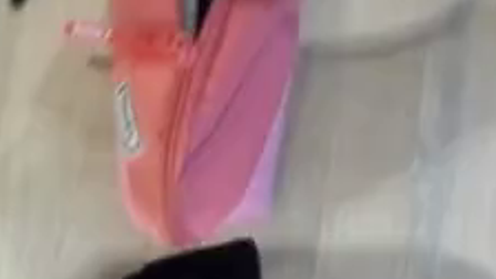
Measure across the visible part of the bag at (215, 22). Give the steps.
Physical size ≈ 8.8 cm
Edge pixels: (111, 22), (297, 22)
Size in the image = 297 - 111 = 186 px
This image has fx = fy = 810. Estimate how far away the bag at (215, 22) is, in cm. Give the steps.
Distance = focal length * physical size / size in the image = 810 * 8.8 / 186 = 38.3 cm
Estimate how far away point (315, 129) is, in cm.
44.2
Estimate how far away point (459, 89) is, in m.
0.45
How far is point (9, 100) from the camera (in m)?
0.45
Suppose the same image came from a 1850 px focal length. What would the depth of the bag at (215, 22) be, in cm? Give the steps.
Distance = focal length * physical size / size in the image = 1850 * 8.8 / 186 = 87.5 cm
